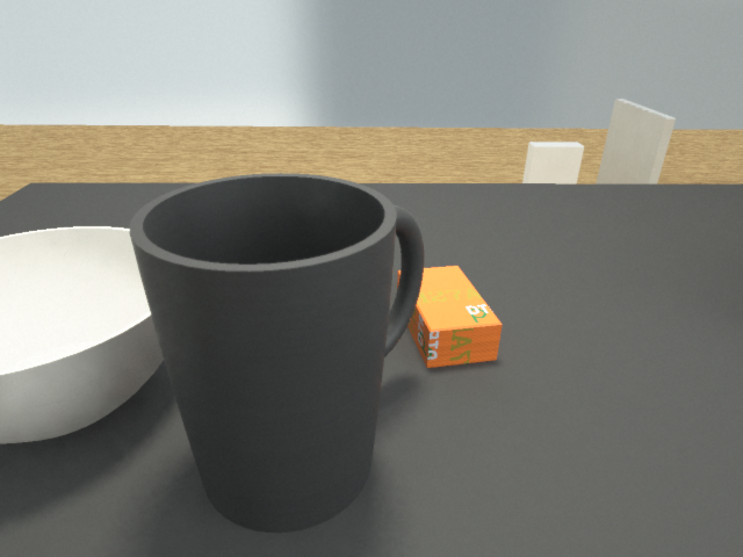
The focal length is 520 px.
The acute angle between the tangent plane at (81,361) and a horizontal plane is 87 deg.
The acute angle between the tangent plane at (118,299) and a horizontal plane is 56 deg.
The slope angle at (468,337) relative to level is 90 deg.
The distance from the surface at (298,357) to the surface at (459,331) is 12.5 cm.
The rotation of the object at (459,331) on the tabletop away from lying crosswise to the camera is 79 deg.
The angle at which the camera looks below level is 28 deg.
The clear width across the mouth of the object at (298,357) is 7.0 cm.
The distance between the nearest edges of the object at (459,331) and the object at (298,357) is 1.5 cm.
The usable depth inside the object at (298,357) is 9.8 cm.
